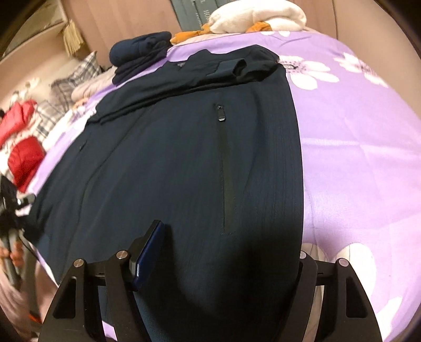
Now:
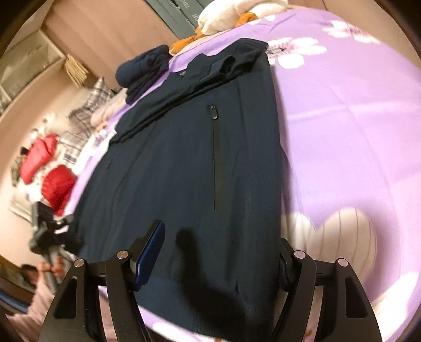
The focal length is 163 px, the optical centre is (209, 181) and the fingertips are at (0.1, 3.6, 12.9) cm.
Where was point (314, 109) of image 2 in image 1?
[328, 138]
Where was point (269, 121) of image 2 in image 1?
[290, 139]
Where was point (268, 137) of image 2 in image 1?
[290, 156]
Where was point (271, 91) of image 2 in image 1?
[291, 107]
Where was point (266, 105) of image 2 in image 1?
[286, 121]
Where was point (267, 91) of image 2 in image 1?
[286, 107]
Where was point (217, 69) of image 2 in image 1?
[229, 69]
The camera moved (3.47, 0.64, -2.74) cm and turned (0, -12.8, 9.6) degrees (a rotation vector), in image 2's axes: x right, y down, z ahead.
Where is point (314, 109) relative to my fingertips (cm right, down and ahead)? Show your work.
Match in image 1: (328, 138)
Lens distortion: too large to triangulate
Depth by eye ≈ 13.2 cm
Right of the camera ≈ 10.9 cm
Down from the camera ≈ -7.5 cm
Offset = (right, down, depth) - fingertips = (10.9, -7.5, 13.2) - (0.1, 3.6, 12.9) = (10.8, -11.1, 0.3) cm
Is that point where the fingertips would close? no
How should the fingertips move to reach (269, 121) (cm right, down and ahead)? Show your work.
Match in image 1: (290, 139)
Lens distortion: noticeable, but triangulation still works here
Without the rotation = (290, 139) rotated by (0, 12.8, -9.6) degrees = (332, 115)
Disparity in x = 332 - 269 = 63 px
Pixels from centre = 332 - 209 = 123 px
Depth = (focal length * move right - pixels from centre * move ahead) / disparity = (163 * 3.47 - 123 * (-2.74)) / 63 = (565.61 - (-337.02)) / 63 = 902.63 / 63 = 14.3 cm
Right of the camera ≈ 5.8 cm
Down from the camera ≈ -5.8 cm
Offset = (right, down, depth) - fingertips = (5.8, -5.8, 14.3) - (0.1, 3.6, 12.9) = (5.7, -9.4, 1.4) cm
Is that point where the fingertips would close? no
